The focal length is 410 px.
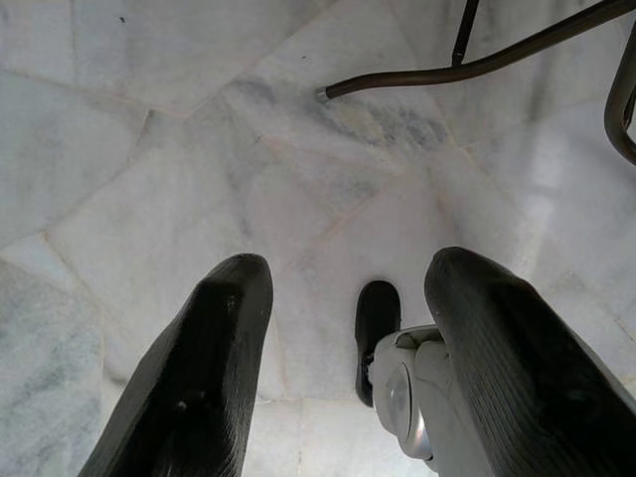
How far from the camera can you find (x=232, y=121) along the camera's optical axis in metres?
0.70

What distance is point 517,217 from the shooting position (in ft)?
2.21

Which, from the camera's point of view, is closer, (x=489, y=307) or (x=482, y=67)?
(x=489, y=307)

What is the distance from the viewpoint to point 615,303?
0.66m

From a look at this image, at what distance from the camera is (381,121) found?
0.69 meters

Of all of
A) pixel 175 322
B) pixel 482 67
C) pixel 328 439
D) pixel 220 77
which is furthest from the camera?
pixel 220 77

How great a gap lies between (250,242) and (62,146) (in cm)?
37.2

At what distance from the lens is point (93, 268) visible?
2.208ft

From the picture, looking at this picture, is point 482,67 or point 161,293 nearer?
point 482,67

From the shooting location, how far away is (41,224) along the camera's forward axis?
2.238 feet

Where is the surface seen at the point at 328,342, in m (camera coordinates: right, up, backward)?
(0.012, -0.168, -0.652)

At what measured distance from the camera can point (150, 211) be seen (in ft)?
2.23

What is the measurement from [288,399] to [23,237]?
1.713 feet

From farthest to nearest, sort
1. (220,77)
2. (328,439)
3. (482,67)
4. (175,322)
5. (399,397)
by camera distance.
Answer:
1. (220,77)
2. (328,439)
3. (482,67)
4. (399,397)
5. (175,322)

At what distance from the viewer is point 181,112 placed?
2.293 ft

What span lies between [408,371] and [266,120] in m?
0.52

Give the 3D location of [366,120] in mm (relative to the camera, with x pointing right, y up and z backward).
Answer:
(77, 200, -692)

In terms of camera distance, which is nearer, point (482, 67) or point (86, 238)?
point (482, 67)

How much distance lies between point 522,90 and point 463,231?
0.885 feet

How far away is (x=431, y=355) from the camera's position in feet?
0.94

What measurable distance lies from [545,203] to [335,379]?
455 mm

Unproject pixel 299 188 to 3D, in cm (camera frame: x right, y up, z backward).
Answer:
(-3.6, 8.3, -68.0)

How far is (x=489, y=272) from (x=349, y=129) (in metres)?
0.64
